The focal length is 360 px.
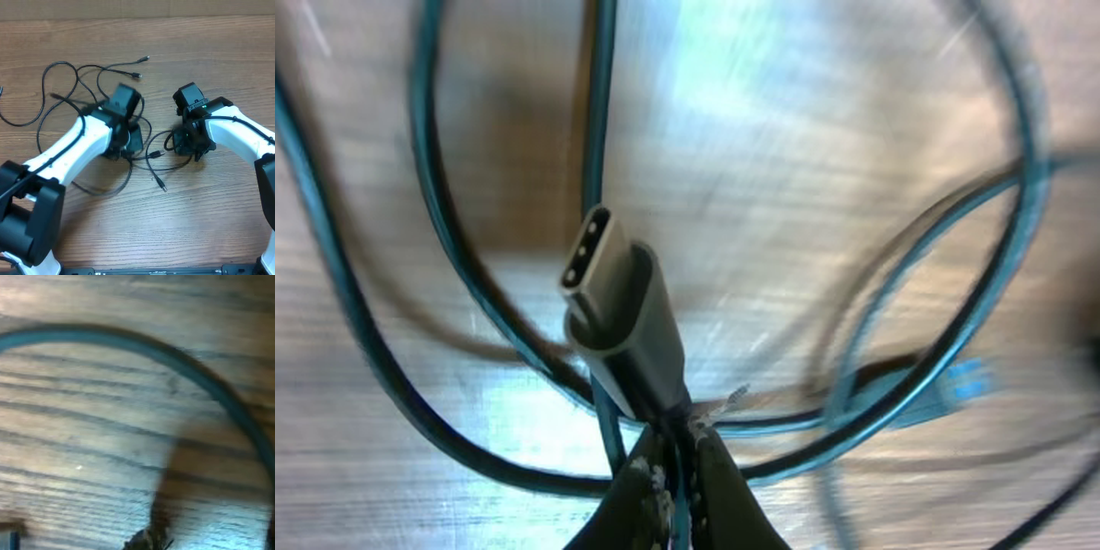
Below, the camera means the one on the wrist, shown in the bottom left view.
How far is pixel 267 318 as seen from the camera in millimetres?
73

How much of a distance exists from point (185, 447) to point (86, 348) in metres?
0.034

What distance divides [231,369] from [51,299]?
1.75 inches

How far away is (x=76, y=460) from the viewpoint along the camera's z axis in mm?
101

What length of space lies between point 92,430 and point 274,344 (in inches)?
1.99

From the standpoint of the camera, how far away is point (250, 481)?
0.086m

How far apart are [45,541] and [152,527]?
0.035 m

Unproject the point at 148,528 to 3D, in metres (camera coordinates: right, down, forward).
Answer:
(0.003, 0.033, 0.101)

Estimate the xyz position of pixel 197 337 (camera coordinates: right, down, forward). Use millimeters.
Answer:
(13, -17, 79)

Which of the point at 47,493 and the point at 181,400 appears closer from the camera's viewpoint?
the point at 181,400

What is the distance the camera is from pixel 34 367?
0.095 m

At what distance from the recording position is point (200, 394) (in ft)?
0.273

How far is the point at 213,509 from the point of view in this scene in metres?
0.092

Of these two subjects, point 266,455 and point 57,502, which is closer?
point 266,455

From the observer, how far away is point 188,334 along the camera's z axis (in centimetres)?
8.0

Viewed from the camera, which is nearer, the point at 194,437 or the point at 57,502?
the point at 194,437

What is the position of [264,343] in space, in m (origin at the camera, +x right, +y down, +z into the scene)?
(0.028, -0.015, 0.075)

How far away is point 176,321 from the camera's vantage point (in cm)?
8.0

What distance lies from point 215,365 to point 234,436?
0.058 ft

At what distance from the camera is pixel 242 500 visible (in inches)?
3.49
